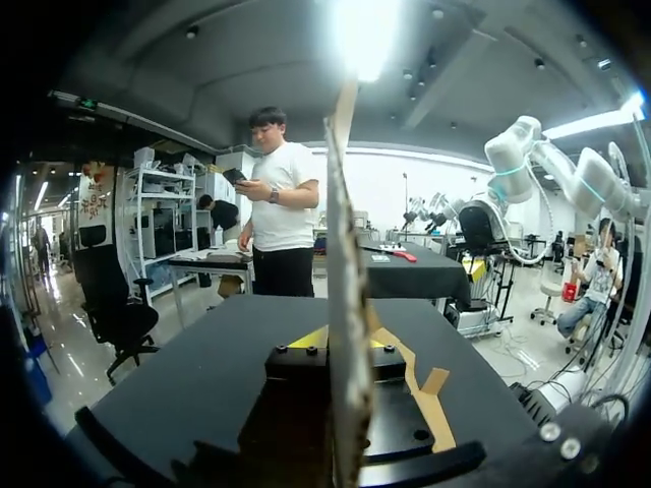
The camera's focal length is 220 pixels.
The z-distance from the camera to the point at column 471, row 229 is 37cm.
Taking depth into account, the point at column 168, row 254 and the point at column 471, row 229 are 316cm apart.
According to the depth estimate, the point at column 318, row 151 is 446cm from the camera.
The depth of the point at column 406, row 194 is 436cm.
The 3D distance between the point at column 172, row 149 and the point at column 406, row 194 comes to 506cm.
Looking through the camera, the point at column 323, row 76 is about 254cm away.
